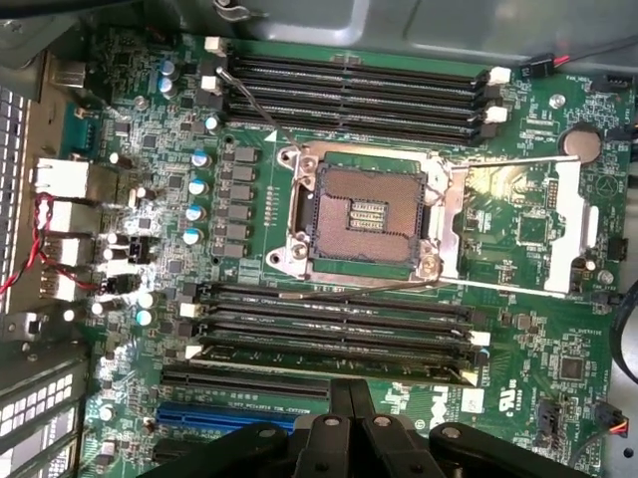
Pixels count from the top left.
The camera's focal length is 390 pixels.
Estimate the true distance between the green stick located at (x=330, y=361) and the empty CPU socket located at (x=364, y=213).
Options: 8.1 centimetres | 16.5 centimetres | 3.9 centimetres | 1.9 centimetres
8.1 centimetres
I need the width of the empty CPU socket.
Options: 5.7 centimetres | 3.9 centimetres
5.7 centimetres
